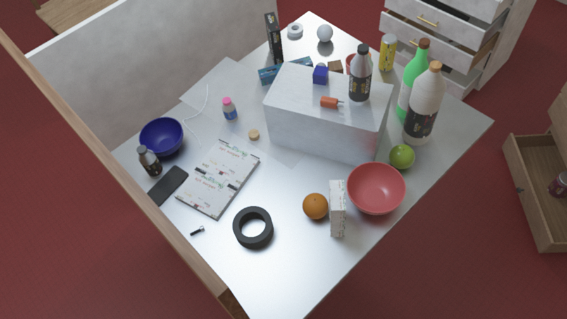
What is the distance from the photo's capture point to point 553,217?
1912mm

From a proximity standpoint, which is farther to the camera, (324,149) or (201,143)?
(201,143)

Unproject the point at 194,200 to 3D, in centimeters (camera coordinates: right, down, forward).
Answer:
(-27.0, 12.6, 127.8)

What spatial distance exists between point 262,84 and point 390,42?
46.6 centimetres

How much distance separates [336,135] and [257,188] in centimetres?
29.6

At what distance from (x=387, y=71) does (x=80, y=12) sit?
177.0cm

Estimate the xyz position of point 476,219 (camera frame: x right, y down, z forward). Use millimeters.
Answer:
(894, 278, 1955)

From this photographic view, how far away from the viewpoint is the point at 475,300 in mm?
1761

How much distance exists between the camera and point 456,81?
239.1 cm

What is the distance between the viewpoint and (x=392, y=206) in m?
1.210

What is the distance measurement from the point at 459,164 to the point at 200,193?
1413 millimetres

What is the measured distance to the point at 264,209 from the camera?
1212mm

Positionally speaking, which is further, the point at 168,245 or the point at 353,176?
the point at 168,245

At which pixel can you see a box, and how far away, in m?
(337, 207), 1.059 m

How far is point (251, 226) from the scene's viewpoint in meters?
1.239

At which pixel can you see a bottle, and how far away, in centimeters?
(360, 76), 110.1 centimeters

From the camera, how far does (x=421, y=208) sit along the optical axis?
2009 millimetres

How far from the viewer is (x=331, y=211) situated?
1.062 meters

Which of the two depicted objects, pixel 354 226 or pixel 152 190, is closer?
pixel 354 226

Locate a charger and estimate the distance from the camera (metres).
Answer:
(330,102), 1.179 metres
